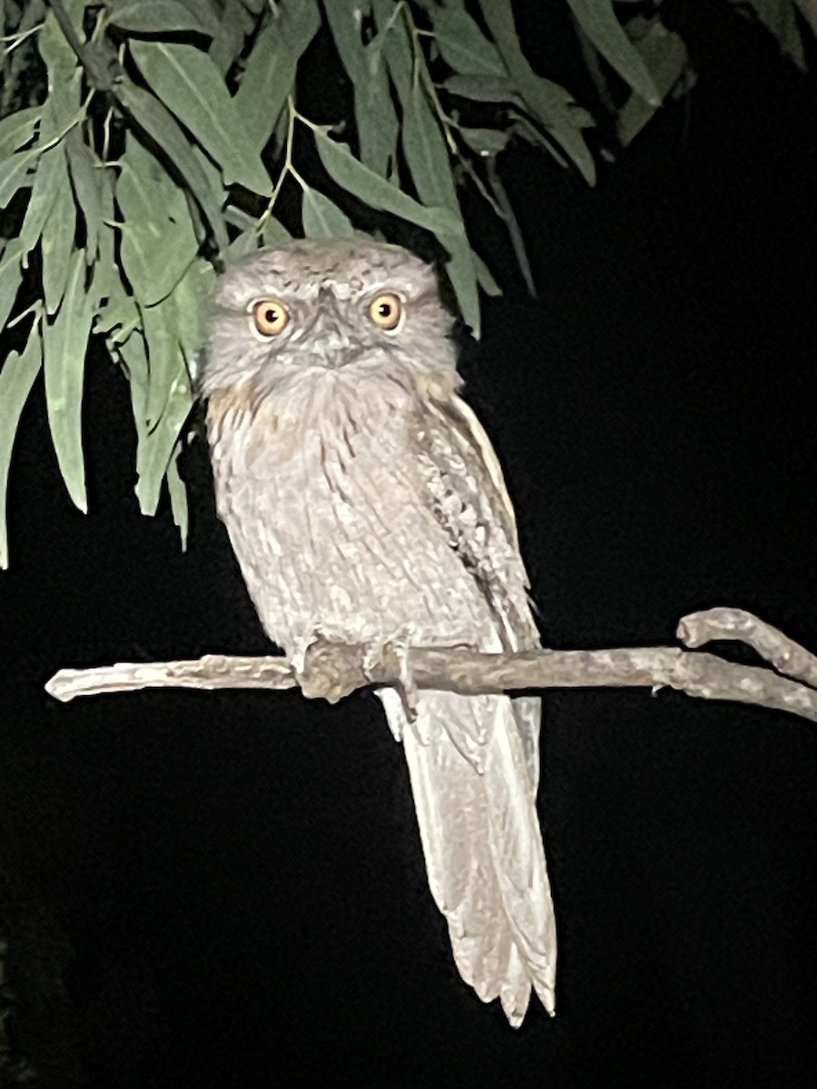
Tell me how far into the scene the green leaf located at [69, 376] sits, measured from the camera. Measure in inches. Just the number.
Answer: 41.7
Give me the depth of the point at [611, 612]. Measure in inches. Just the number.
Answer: 39.9
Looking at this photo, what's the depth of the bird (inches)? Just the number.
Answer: 42.0
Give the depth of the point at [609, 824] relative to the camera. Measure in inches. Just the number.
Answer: 40.2
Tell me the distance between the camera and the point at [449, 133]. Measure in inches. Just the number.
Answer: 41.2
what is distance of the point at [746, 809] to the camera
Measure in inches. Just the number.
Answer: 40.1
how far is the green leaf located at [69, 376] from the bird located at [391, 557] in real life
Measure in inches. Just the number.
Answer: 7.7
